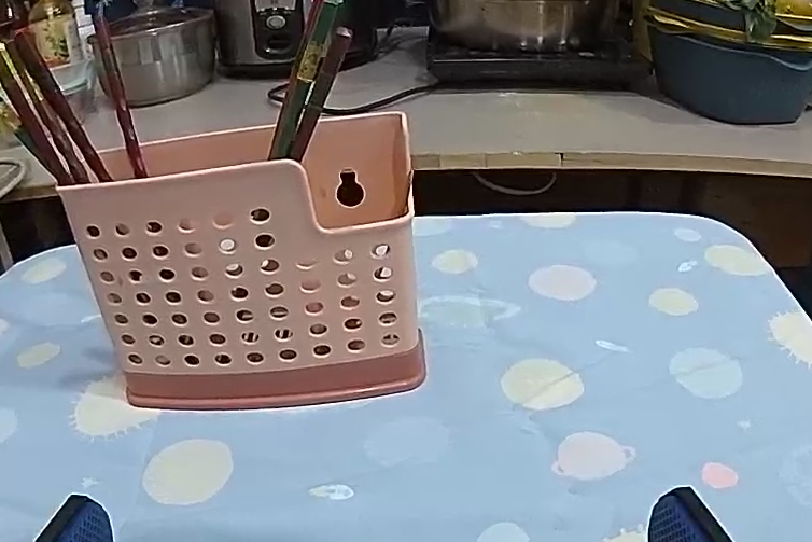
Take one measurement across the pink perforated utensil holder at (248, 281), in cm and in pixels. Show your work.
Real size ~ 15.9 cm
Edges: (229, 131), (262, 407)
Size in pixels = sqrt((262 - 229)**2 + (407 - 131)**2) = 278 px
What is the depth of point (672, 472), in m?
0.306
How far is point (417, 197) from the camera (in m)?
0.646
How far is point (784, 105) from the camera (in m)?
0.644
